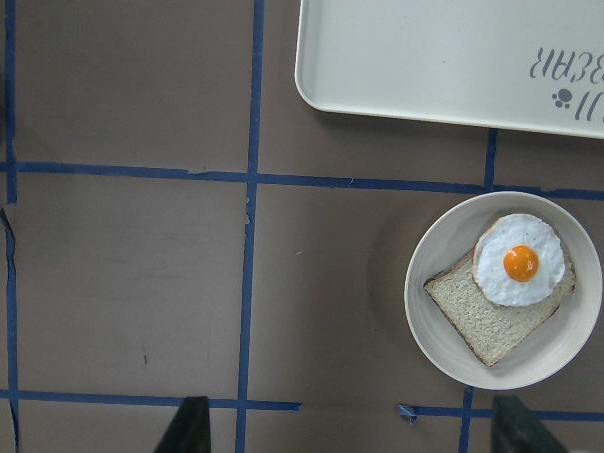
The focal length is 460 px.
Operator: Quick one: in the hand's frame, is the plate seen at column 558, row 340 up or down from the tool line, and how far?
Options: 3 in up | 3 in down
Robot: 3 in down
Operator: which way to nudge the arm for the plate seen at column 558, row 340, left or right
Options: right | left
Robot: right
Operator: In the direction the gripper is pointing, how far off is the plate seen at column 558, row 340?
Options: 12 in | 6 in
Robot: 12 in
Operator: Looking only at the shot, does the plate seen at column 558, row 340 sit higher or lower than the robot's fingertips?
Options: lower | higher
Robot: higher
